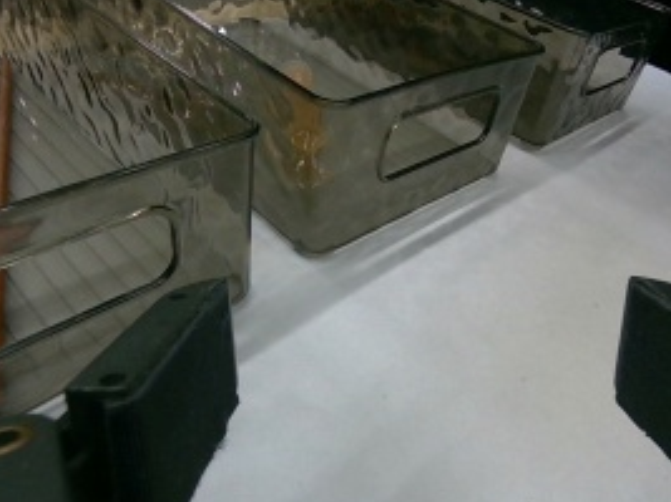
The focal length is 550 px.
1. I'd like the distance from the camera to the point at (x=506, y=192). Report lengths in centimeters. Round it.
Roughly 31cm
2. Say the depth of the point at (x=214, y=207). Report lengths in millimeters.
Roughly 181mm
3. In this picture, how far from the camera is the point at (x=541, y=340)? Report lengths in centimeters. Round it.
Roughly 23cm
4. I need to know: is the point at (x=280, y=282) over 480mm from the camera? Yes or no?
No
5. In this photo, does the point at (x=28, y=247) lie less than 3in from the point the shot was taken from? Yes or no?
No
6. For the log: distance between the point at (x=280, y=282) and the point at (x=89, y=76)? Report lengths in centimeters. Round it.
Roughly 13cm
